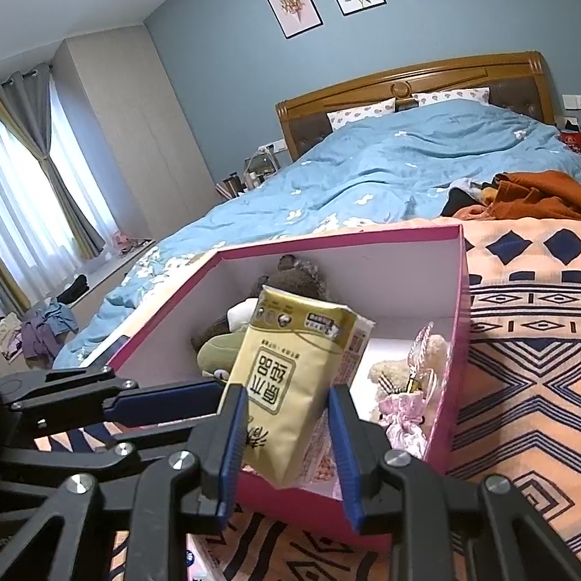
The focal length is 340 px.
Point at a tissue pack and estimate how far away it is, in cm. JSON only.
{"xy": [294, 383], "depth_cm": 12.4}
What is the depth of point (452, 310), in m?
0.31
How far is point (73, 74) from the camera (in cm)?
176.9
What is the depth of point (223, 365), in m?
0.32
